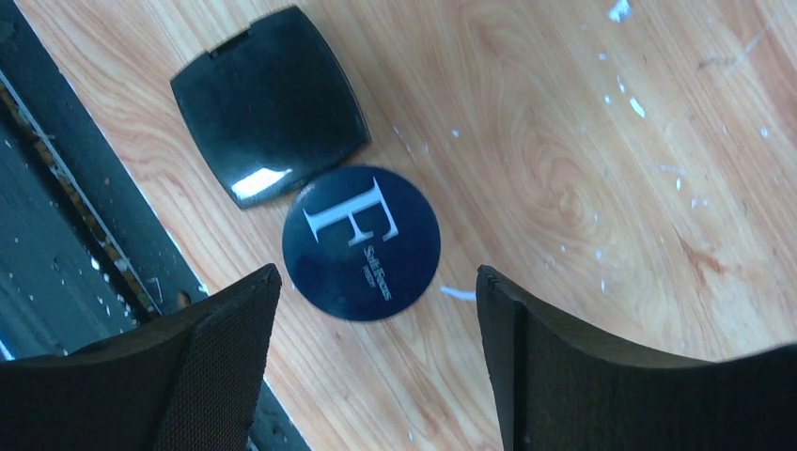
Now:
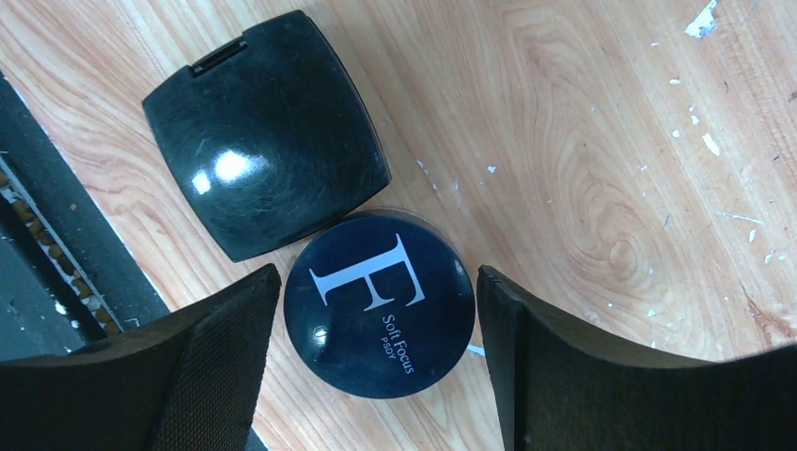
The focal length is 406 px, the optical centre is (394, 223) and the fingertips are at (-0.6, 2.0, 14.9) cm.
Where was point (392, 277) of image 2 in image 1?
[370, 214]
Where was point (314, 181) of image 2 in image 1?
[307, 142]
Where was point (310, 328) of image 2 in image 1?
[304, 261]
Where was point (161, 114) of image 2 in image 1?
[185, 89]
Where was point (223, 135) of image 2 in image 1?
[234, 106]
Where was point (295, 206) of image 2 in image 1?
[291, 162]
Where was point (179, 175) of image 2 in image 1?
[199, 141]
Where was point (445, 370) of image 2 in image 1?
[417, 295]
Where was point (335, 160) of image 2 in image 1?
[325, 124]
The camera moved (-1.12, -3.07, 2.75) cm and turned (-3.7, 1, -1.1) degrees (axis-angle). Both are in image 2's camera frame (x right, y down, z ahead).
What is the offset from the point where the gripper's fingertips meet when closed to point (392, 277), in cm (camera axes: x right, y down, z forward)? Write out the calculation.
Same point in image 1: (370, 214)
Lens distortion: small
Without the rotation = (370, 214) rotated by (3.7, -1, 1.1) degrees = (363, 187)
Shift in y = 187 − 277 = -90 px
Pixels from centre = 187 − 223 = -36 px
Depth = (focal length × move down − pixels from centre × move ahead) / shift = (406 × (-3.07) − (-36) × 2.75) / (-90) = (-1246.42 − (-99)) / (-90) = -1147.42 / (-90) = 12.7 cm
Right of the camera = (x − centre x) × depth / focal length = (392 − 394) × 12.7 / 406 = -0.1 cm
Down from the camera = (y − centre y) × depth / focal length = (277 − 223) × 12.7 / 406 = 1.7 cm
Offset = (right, down, depth) − fingertips = (-0.1, 1.7, 12.7) − (-0.6, 2.0, 14.9) = (0.5, -0.3, -2.2) cm
If I closed now, would that point be between the fingertips? maybe
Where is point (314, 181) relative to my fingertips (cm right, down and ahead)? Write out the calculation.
Same point in image 1: (307, 142)
Lens distortion: small
Without the rotation = (307, 142) rotated by (3.7, -1, 1.1) degrees = (300, 112)
Shift in y = 112 − 181 = -69 px
Pixels from centre = 112 − 223 = -111 px
Depth = (focal length × move down − pixels from centre × move ahead) / shift = (406 × (-3.07) − (-111) × 2.75) / (-69) = (-1246.42 − (-305.25)) / (-69) = -941.17 / (-69) = 13.6 cm
Right of the camera = (x − centre x) × depth / focal length = (314 − 394) × 13.6 / 406 = -2.7 cm
Down from the camera = (y − centre y) × depth / focal length = (181 − 223) × 13.6 / 406 = -1.4 cm
Offset = (right, down, depth) − fingertips = (-2.7, -1.4, 13.6) − (-0.6, 2.0, 14.9) = (-2.1, -3.4, -1.3) cm
If I closed now, would that point be between the fingertips? no
